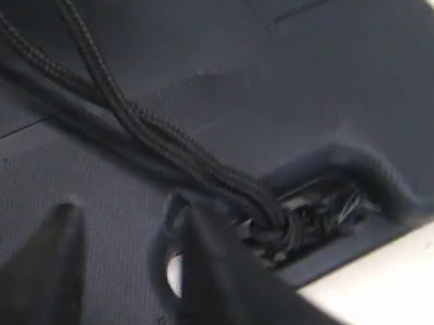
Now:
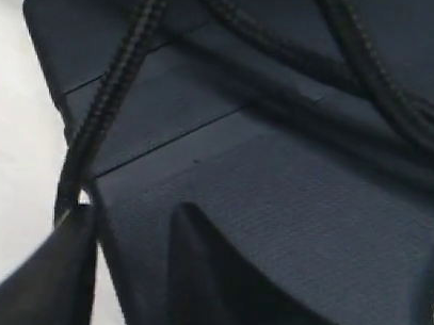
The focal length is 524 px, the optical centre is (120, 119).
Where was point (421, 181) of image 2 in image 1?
[160, 172]
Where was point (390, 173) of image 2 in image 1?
[141, 166]
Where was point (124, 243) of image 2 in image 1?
out of view
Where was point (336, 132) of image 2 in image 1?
[108, 138]
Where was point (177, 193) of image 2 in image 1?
out of view
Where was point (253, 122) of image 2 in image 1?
[50, 129]
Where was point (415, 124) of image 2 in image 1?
[157, 132]
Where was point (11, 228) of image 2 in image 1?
out of view
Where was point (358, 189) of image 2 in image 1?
[120, 178]
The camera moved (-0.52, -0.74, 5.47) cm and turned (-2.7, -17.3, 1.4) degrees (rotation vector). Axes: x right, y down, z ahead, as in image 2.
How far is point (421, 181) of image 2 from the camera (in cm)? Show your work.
Match in image 1: (160, 172)
Lens distortion: small
Corrected for the turn = (160, 172) rotated by (2.7, 17.3, -1.4) degrees = (329, 147)
Disparity in x = 329 - 421 = -92 px
Pixels from centre = 329 - 120 = 209 px
Depth = (focal length * move right - pixels from centre * move ahead) / disparity = (524 * (-0.52) - 209 * 5.47) / (-92) = (-272.48 - 1143.23) / (-92) = -1415.71 / (-92) = 15.4 cm
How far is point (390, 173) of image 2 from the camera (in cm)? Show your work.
Match in image 1: (141, 166)
Lens distortion: small
Corrected for the turn = (141, 166) rotated by (2.7, 17.3, -1.4) degrees = (307, 141)
Disparity in x = 307 - 390 = -83 px
Pixels from centre = 307 - 120 = 187 px
Depth = (focal length * move right - pixels from centre * move ahead) / disparity = (524 * (-0.52) - 187 * 5.47) / (-83) = (-272.48 - 1022.89) / (-83) = -1295.37 / (-83) = 15.6 cm
